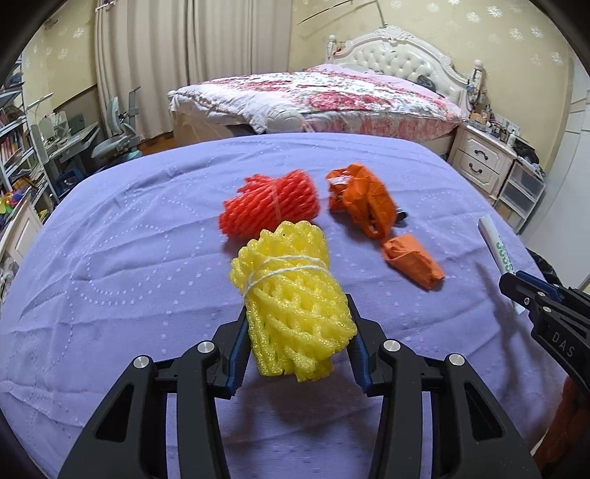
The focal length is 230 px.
> How far away does the purple tablecloth at pixel x=129, y=258 sit from the point where this was shot? Roughly is fine.
167 mm.
> What's the depth of the crumpled orange bag at pixel x=364, y=199 in this frame? Roughly is fine.
179 mm.
> Depth estimate for the smaller orange wad at pixel x=412, y=259, please. Roughly is fine.
159 mm.
> closest to cam between the surface at x=265, y=125 and the surface at x=254, y=282?
The surface at x=254, y=282.
> please estimate depth for the surface at x=373, y=179
Roughly is fine.
176 mm.
> In this picture, how far from the camera is the surface at x=255, y=108? Roughly is fine.
538 mm.
> Estimate the distance between the camera and the surface at x=171, y=190. Roughly is fine.
242 mm.
> I'd like to know which is nearer the camera: the surface at x=153, y=272 or the surface at x=165, y=231.
The surface at x=153, y=272.
